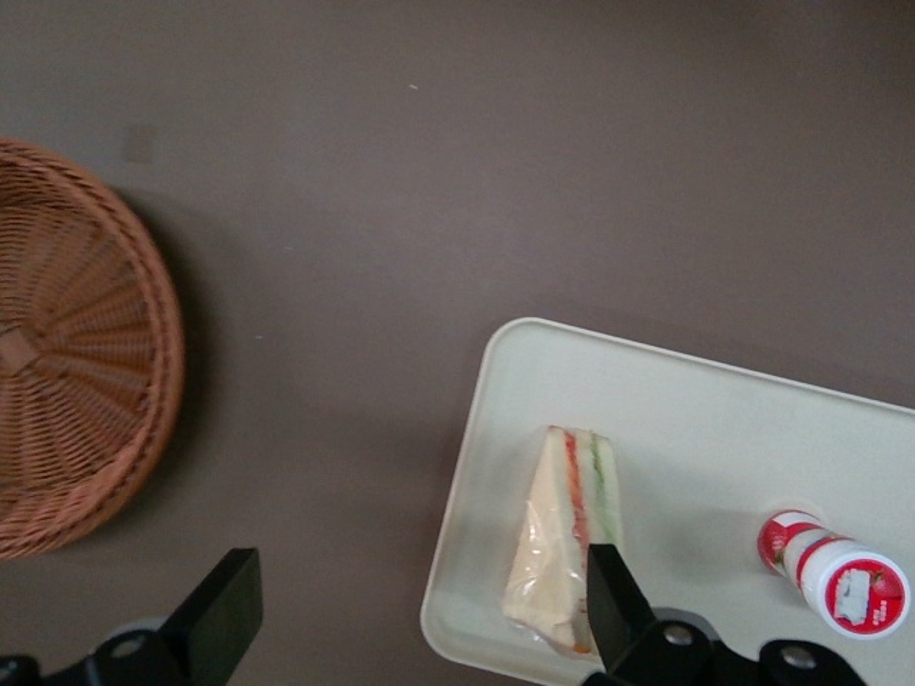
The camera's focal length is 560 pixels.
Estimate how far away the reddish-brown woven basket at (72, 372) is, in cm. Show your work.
Actual size ≈ 23.8 cm
Edge pixels: (92, 177), (92, 530)
Size in the image = 530 − 177 = 353 px
Distance = focal length × actual size / size in the image = 560 × 23.8 / 353 = 37.8 cm
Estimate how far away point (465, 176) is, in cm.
41.2
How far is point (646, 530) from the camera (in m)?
0.412
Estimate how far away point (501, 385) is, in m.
0.412
